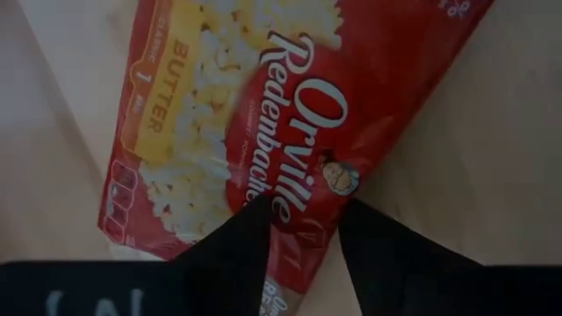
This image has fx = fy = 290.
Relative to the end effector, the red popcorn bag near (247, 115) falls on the left.
